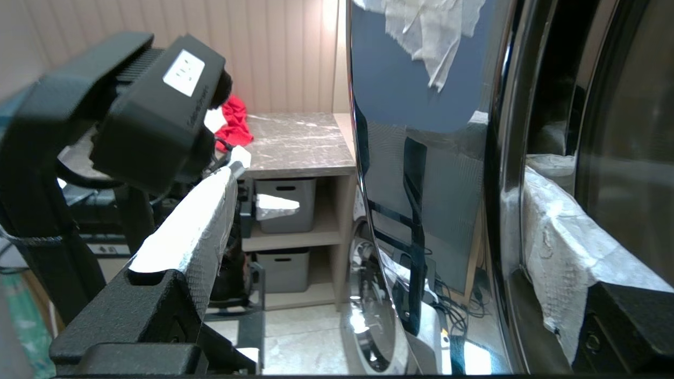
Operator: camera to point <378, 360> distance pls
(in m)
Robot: Looks like 1.155 m.
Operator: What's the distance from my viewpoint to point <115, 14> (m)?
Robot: The depth is 1.342 m.
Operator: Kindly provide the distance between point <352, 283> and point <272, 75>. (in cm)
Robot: approx 97.0 cm
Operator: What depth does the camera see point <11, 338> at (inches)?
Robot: It's about 48.3 in away.
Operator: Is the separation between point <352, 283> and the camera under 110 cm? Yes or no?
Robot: No
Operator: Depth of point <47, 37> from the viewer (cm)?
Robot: Looks like 134.3 cm.
